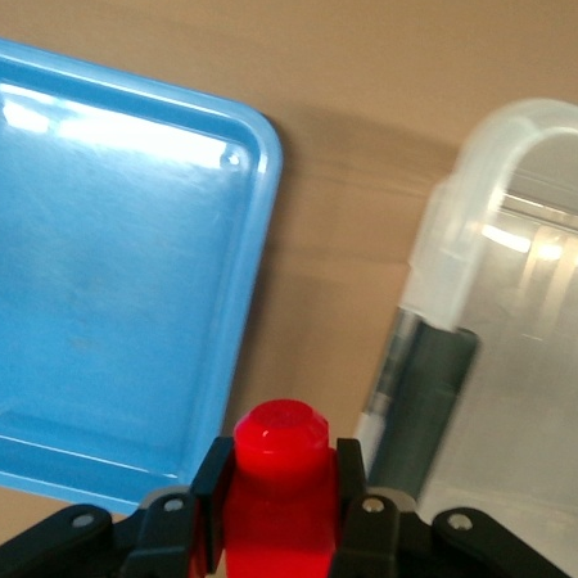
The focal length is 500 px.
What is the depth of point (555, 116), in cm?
20.2
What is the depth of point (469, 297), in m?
0.387
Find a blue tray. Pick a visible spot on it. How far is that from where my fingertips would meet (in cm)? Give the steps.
Where the fingertips would meet: pixel (284, 486), depth ~ 16.4 cm
Blue tray: pixel (87, 203), depth ~ 37.1 cm
Forward = object depth - fingertip depth = 37.1 - 16.4 = 20.7 cm
Right of the fingertips ~ -16.1 cm
Down from the fingertips ~ -13.3 cm
Distance = sqrt(forward**2 + right**2 + down**2) = sqrt(20.7**2 + (-16.1)**2 + (-13.3)**2) = 29.4 cm
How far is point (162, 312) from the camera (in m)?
0.391
